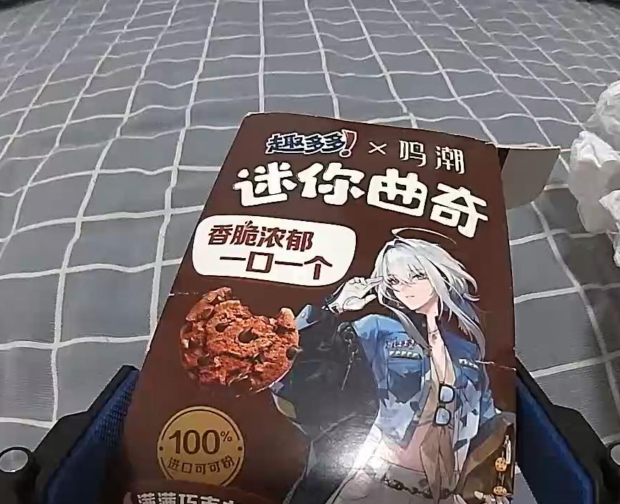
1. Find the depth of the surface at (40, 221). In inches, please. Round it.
~8 in
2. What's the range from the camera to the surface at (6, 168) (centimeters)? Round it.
~24 cm
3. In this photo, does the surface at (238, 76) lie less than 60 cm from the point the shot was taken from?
Yep
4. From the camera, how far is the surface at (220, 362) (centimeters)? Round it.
~10 cm
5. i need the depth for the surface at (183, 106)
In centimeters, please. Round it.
~28 cm
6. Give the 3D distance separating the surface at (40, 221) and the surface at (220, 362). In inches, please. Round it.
~7 in
